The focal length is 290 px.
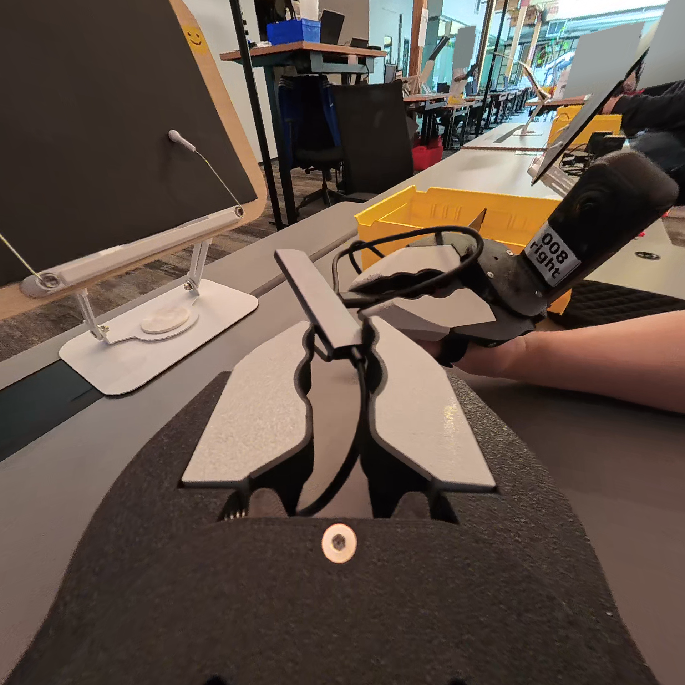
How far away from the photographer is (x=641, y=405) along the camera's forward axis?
0.276m

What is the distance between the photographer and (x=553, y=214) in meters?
0.193

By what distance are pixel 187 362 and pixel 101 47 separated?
11.88 inches

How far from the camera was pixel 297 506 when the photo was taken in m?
0.221

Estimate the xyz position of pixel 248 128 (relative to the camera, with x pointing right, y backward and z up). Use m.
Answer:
(-1.592, -4.884, 3.629)

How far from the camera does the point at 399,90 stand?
1.385 meters

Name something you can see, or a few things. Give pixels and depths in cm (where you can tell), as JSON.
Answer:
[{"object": "grey table", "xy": [556, 463], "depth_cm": 23.8}, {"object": "plug", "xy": [352, 297], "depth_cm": 16.8}, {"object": "slim grey hub", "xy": [315, 293], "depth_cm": 15.4}, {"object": "white stand", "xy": [159, 326], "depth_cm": 38.9}, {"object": "yellow bin", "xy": [463, 215]}]

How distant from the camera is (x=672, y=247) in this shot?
529 millimetres

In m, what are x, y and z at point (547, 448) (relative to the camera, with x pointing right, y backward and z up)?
(0.177, -0.248, -0.092)

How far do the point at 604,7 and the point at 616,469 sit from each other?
740.0 cm

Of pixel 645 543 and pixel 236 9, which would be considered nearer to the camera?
pixel 645 543

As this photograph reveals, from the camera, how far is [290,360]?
3.89 inches

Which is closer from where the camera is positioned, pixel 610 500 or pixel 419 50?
pixel 610 500

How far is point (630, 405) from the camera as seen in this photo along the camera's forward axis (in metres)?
0.277

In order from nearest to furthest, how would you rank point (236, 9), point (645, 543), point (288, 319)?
1. point (645, 543)
2. point (288, 319)
3. point (236, 9)

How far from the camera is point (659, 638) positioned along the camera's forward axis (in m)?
0.161

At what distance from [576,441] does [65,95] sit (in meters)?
0.521

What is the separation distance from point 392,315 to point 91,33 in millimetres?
365
